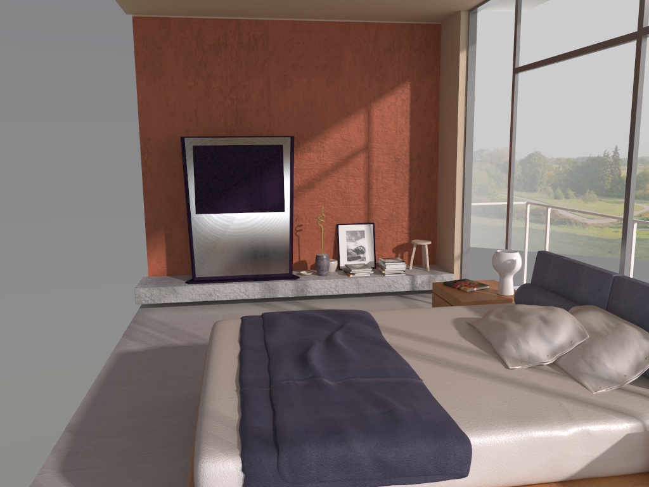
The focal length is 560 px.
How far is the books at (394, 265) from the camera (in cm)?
656.8
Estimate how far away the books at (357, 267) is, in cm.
653.7
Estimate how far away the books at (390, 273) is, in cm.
658.4
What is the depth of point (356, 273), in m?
6.545
